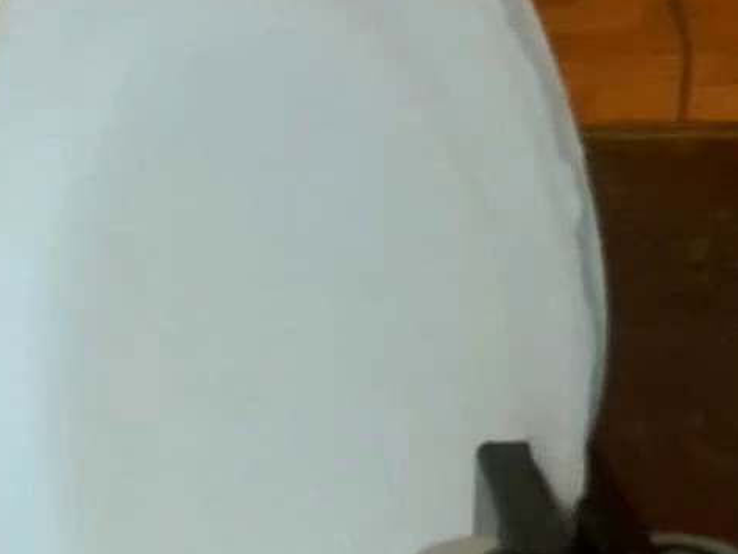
depth of the spot at [31, 7] - 261 millimeters
the spot at [515, 323] vs the spot at [319, 144] closest - the spot at [515, 323]
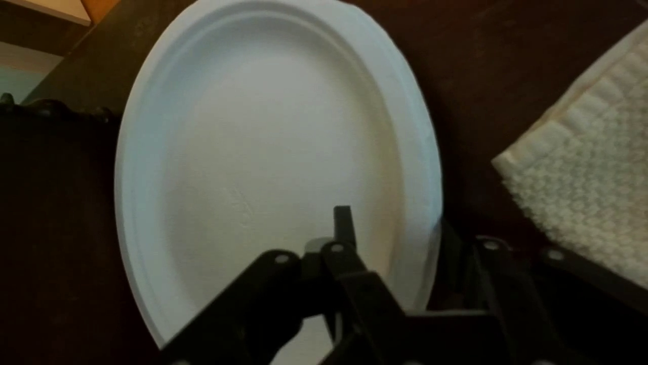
depth of the spot at [127, 84] - 321 millimeters
the spot at [32, 75] vs the plate located at [273, 152] closest - the plate located at [273, 152]
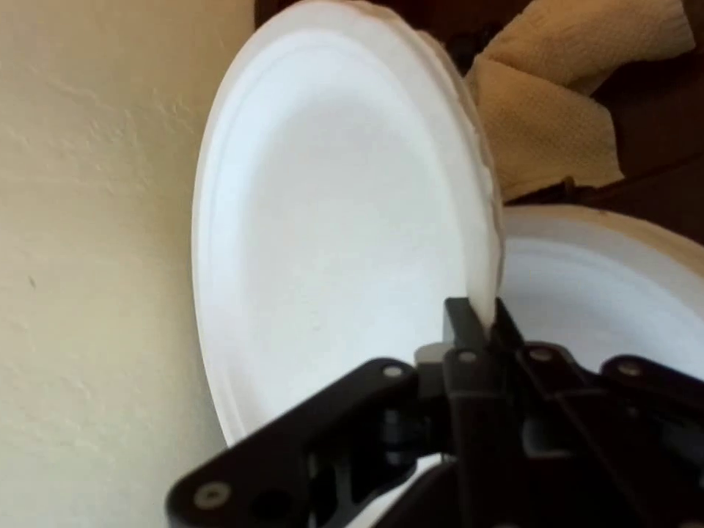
depth of the wall located at [55, 257] - 328 millimeters
the spot at [45, 285] vs the spot at [661, 295] closest - the spot at [661, 295]
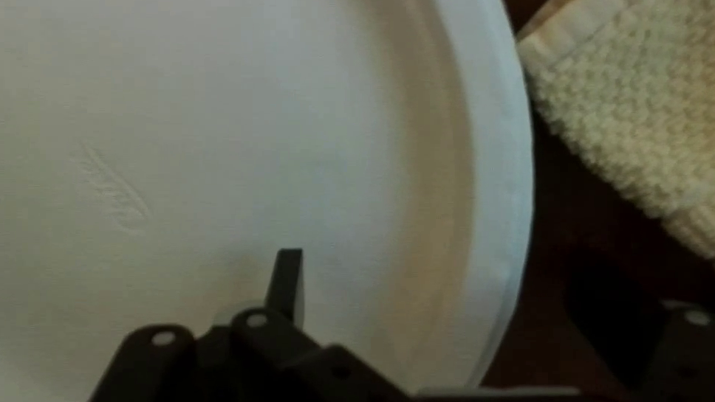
depth of the cream cloth located at [690, 112] - 141 millimeters
the spot at [117, 239] vs the spot at [712, 206] closest - the spot at [712, 206]
